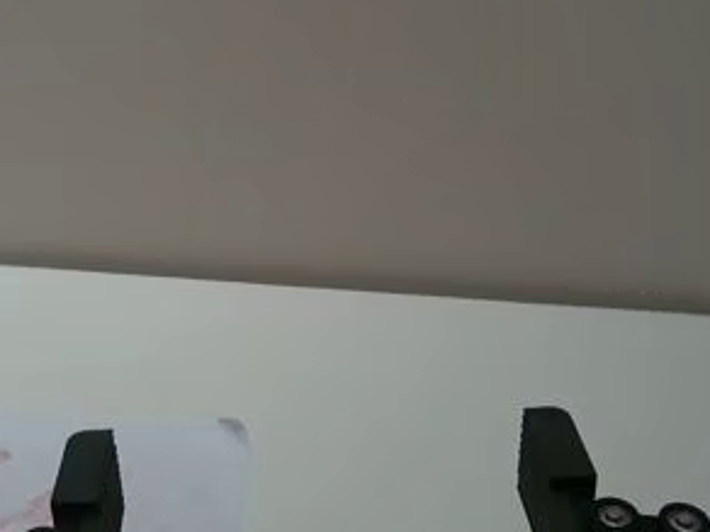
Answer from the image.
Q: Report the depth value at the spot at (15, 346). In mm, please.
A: 397
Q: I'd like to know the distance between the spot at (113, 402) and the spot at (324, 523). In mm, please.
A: 98
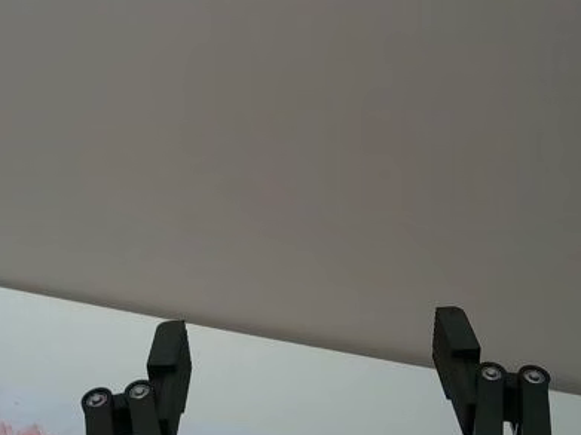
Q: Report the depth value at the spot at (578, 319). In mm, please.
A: 384
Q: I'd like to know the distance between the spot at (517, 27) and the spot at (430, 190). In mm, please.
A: 112
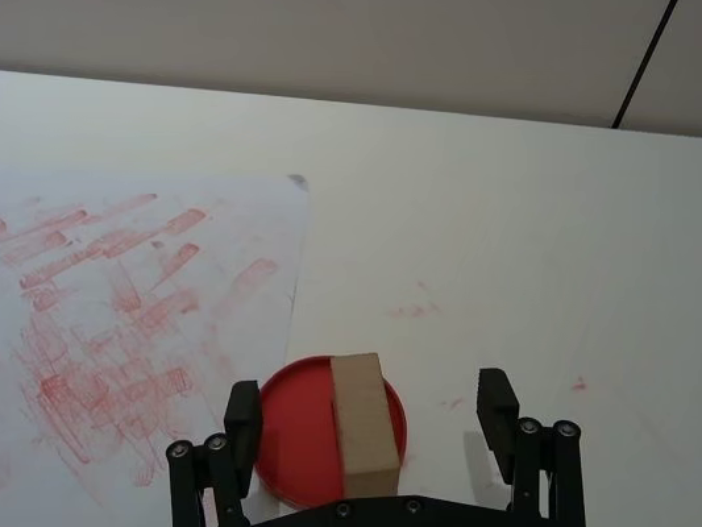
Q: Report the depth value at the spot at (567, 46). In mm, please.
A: 325
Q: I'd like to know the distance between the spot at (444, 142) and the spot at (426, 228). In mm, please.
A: 74
